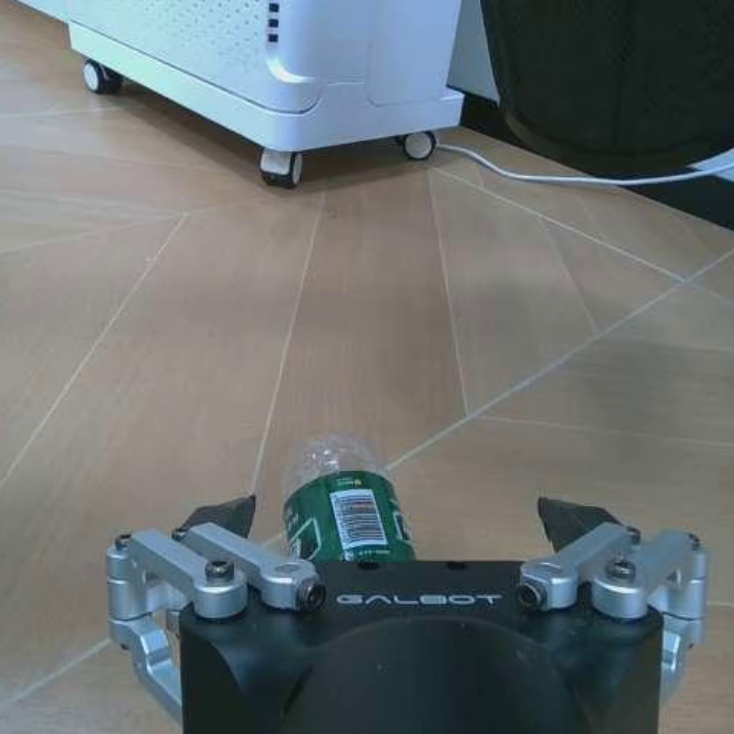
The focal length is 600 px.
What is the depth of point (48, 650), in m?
0.27
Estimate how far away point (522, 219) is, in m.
0.77
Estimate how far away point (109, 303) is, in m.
0.50
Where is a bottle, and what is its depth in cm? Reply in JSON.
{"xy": [343, 516], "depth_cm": 27.8}
